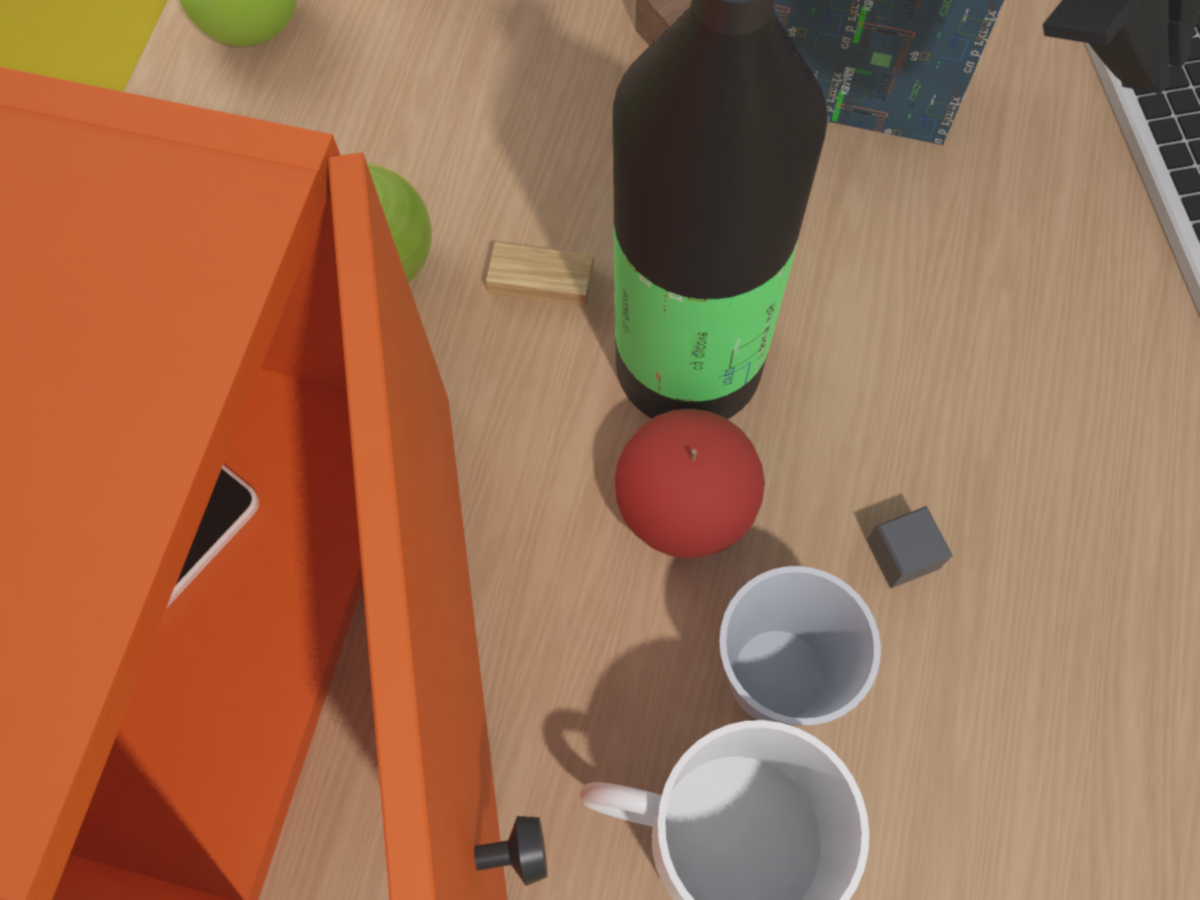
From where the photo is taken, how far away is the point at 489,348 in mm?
694

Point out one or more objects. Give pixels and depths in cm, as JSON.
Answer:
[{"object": "block", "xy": [909, 547], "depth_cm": 61.3}]

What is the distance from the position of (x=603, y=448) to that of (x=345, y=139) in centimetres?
27.5

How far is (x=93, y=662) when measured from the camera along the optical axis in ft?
1.254

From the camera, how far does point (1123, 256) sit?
27.94 inches

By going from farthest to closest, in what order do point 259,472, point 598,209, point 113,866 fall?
1. point 598,209
2. point 259,472
3. point 113,866

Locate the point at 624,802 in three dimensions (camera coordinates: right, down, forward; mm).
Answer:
(11, 154, 505)

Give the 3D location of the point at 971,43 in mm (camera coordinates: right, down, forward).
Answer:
(211, -231, 656)

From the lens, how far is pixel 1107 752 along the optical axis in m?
0.602

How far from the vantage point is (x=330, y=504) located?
25.25 inches

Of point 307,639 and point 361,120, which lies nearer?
point 307,639

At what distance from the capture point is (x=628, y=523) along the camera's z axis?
2.013 ft

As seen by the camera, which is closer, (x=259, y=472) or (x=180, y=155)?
(x=180, y=155)

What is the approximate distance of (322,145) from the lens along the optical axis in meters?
0.455

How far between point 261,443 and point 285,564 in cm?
7.4

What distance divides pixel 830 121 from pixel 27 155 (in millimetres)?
485

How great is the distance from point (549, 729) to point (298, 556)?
0.166 meters

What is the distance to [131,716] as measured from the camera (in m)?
0.601
